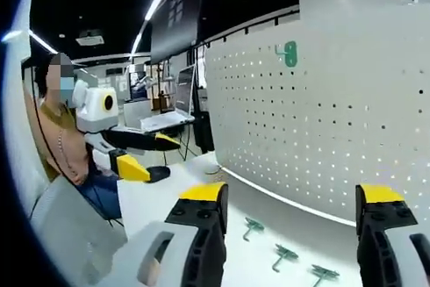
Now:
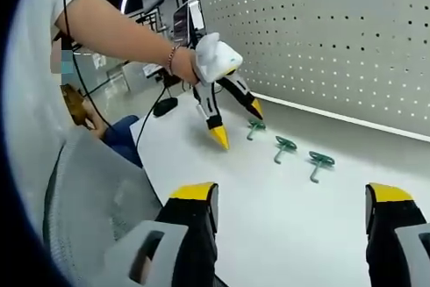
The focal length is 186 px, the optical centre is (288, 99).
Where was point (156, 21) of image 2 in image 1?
[164, 70]
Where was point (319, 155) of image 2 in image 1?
[323, 269]
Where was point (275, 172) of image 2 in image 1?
[273, 279]
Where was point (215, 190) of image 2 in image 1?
on the gripper
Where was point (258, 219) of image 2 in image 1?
out of view
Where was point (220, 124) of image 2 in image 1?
hidden
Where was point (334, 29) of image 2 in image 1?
[351, 137]
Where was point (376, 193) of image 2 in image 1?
on the gripper
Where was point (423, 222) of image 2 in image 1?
on the gripper
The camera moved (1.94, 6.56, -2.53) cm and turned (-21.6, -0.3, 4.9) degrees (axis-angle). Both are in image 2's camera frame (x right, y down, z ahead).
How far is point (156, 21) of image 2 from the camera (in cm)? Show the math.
Match in image 1: (164, 70)
Lens distortion: too large to triangulate
Depth ≈ 356.9 cm
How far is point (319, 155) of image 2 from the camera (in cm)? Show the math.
Match in image 1: (323, 269)
Lens distortion: too large to triangulate
Depth ≈ 27.8 cm
